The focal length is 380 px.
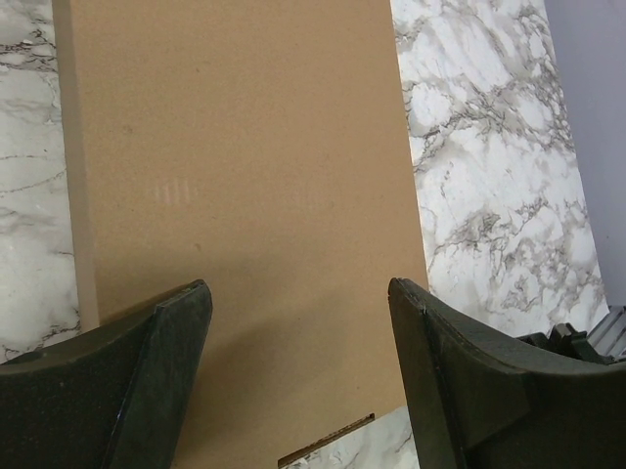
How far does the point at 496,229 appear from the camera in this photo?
1.396ft

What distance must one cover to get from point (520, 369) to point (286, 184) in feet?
0.451

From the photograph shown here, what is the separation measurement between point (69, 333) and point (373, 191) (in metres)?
0.167

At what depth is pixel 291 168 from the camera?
0.607 feet

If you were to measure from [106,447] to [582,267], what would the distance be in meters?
0.667

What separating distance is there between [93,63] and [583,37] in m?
0.735

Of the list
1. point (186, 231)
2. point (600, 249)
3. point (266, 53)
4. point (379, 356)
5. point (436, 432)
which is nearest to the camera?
point (436, 432)

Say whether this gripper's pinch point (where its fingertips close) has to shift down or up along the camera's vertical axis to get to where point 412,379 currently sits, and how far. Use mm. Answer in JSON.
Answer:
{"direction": "down", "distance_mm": 25}

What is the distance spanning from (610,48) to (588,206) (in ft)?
0.802

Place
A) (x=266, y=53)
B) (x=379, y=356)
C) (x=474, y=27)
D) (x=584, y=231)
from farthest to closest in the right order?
(x=584, y=231)
(x=474, y=27)
(x=379, y=356)
(x=266, y=53)

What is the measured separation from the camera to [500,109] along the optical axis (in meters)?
0.465

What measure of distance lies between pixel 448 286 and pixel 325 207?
0.684 ft

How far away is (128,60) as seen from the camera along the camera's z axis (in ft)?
0.465

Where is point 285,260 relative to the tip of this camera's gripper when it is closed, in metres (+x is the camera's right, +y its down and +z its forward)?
(-0.007, -0.009, 0.028)

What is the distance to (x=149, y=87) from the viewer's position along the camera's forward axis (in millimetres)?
146

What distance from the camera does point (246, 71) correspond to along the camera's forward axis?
17.3 cm

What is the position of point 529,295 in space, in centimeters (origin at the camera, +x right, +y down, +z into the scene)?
(25.5, 6.7, 45.5)

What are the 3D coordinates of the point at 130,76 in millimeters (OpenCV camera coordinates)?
(-69, -61, 142)

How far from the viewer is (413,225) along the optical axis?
238 millimetres

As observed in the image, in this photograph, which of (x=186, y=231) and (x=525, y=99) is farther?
(x=525, y=99)

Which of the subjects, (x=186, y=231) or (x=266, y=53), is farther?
(x=266, y=53)

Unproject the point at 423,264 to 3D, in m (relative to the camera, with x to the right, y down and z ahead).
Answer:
(0.067, 0.015, 0.241)

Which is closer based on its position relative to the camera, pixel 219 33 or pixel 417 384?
pixel 417 384

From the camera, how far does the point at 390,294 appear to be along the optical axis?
154 millimetres

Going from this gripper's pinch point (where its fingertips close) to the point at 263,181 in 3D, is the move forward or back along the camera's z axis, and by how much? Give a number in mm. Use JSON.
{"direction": "forward", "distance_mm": 25}

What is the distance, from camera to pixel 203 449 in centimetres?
14.6

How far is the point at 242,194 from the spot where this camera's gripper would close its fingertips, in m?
0.049
